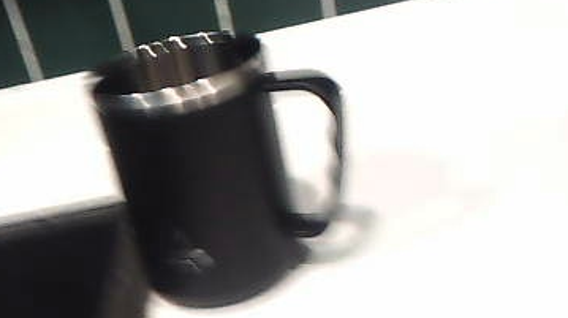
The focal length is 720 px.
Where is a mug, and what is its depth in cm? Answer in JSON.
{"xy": [182, 102], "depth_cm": 29.9}
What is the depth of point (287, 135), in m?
0.508
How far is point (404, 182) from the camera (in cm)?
40.8
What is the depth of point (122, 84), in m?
0.352
